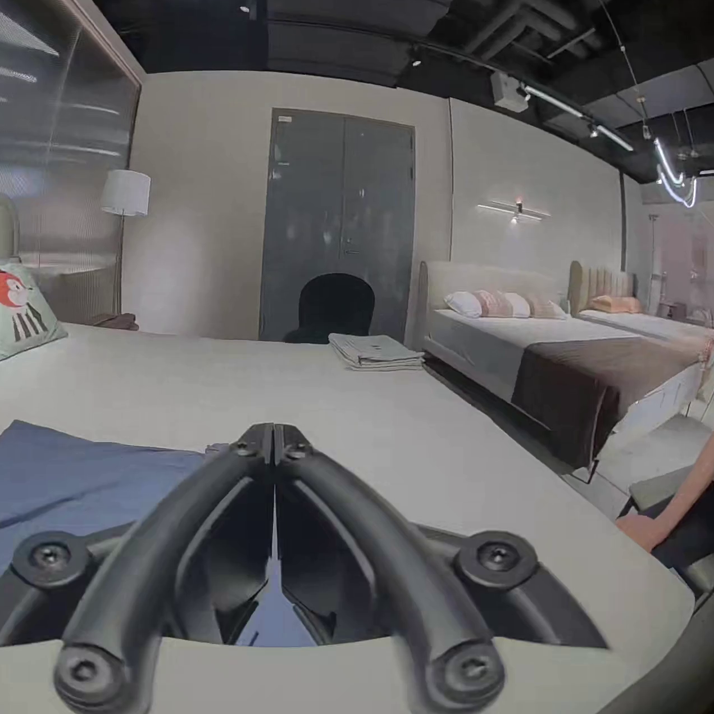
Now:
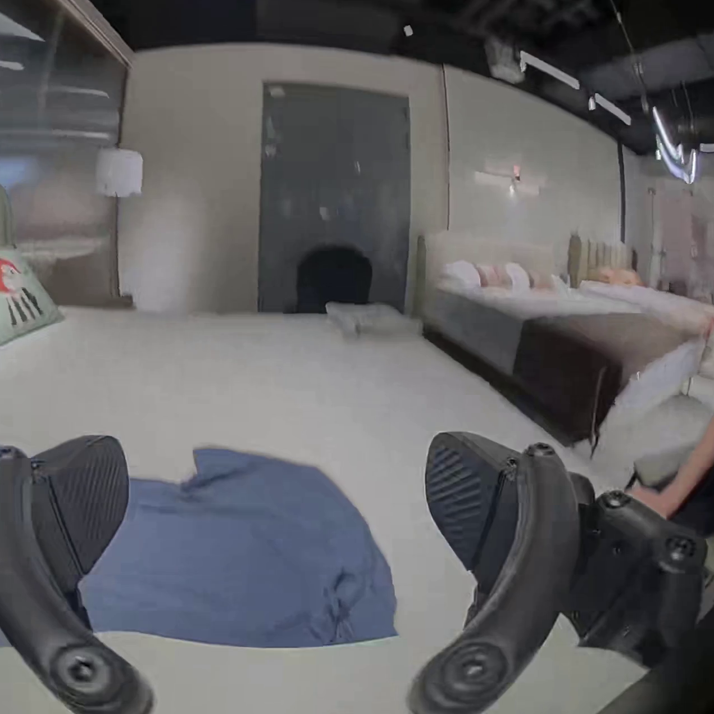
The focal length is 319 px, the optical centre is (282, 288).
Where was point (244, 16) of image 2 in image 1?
[255, 43]
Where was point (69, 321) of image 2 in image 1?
[72, 338]
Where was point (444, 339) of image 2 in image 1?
[445, 365]
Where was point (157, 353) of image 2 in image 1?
[161, 377]
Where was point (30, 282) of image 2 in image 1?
[34, 298]
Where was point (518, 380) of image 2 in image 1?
[518, 408]
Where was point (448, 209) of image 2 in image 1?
[451, 238]
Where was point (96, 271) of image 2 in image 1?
[99, 288]
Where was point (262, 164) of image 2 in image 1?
[268, 189]
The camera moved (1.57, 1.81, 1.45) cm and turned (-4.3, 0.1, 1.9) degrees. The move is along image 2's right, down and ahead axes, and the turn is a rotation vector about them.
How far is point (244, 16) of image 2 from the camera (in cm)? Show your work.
In image 1: (255, 43)
Lens distortion: too large to triangulate
Estimated depth ~ 246.1 cm
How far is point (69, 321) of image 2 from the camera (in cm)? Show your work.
In image 1: (72, 338)
Lens distortion: too large to triangulate
Estimated depth ~ 112.2 cm
